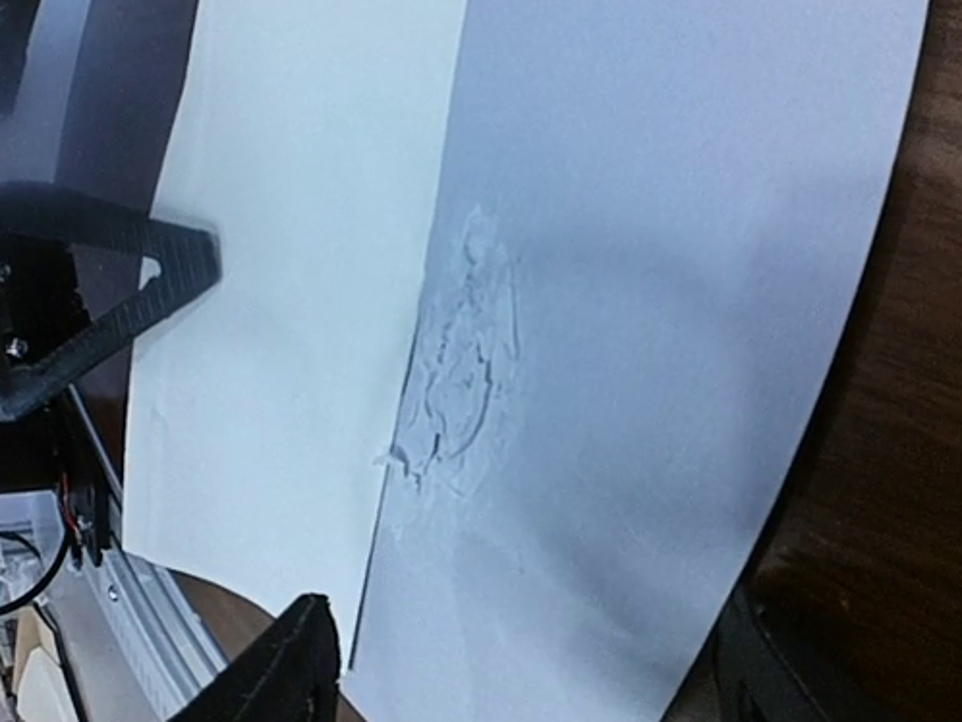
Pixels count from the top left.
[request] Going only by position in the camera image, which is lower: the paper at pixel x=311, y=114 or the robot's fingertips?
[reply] In the camera image, the robot's fingertips appear lower than the paper at pixel x=311, y=114.
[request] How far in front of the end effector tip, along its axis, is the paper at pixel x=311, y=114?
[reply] The paper at pixel x=311, y=114 is 9.1 cm ahead.
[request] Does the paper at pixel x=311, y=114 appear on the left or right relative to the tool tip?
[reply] Looks like left.
